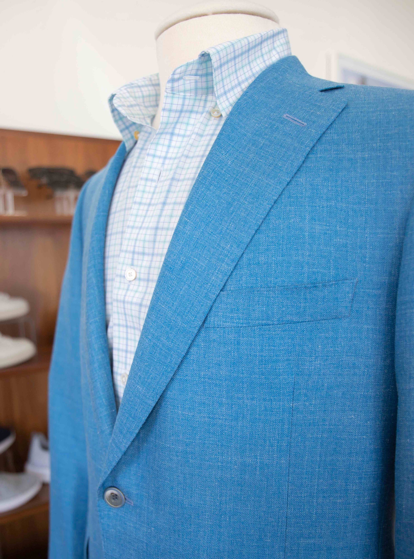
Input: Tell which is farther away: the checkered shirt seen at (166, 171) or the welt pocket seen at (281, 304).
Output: checkered shirt
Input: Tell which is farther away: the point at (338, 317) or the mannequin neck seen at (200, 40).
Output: mannequin neck seen at (200, 40)
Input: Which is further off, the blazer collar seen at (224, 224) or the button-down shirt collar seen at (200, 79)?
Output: button-down shirt collar
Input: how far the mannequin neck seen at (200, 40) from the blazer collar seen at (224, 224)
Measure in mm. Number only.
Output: 190
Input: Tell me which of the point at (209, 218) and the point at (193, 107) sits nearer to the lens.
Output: point at (209, 218)
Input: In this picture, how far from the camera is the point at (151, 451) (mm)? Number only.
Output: 395
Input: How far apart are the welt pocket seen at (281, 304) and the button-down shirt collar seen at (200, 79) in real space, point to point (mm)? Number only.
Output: 211
